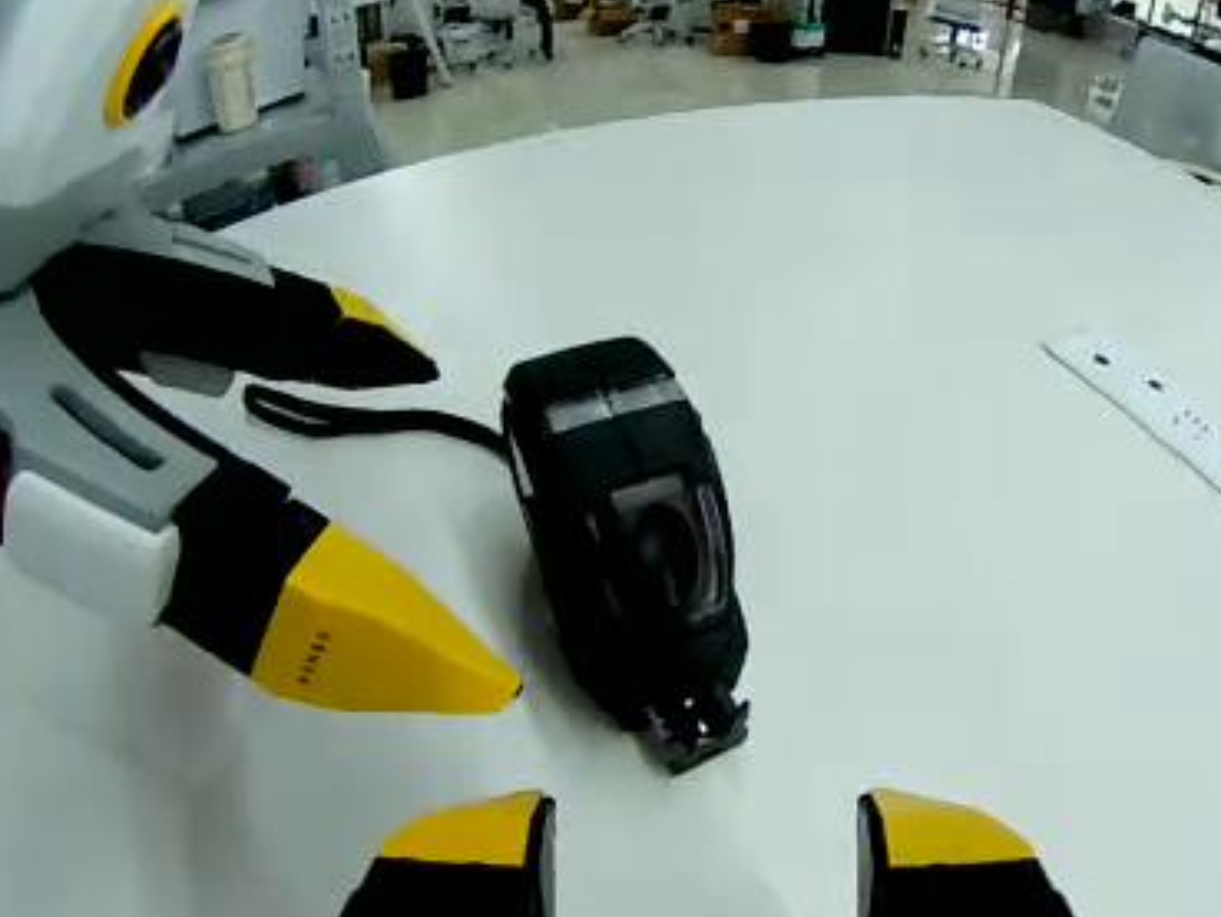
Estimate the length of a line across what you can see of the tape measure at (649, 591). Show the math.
Actual size ~ 11.5 cm
Edge pixels: (578, 344), (699, 764)
Size in pixels = sqrt((699 - 578)**2 + (764 - 344)**2) = 437 px
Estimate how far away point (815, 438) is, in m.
0.283
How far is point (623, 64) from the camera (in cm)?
398.0
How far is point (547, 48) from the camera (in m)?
4.026
